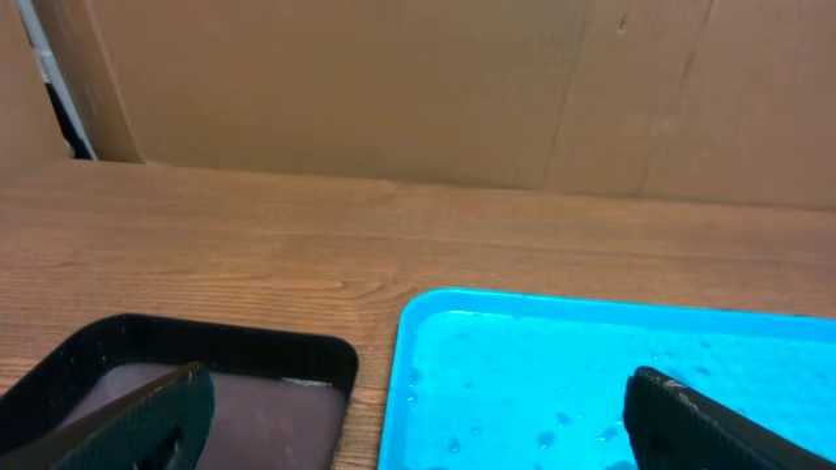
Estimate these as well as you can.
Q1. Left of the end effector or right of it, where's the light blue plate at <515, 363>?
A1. right

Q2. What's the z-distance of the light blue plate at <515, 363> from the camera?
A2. 32.3 cm

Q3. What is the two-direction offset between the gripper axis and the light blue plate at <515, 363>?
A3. 7.4 cm to the right, 15.7 cm down

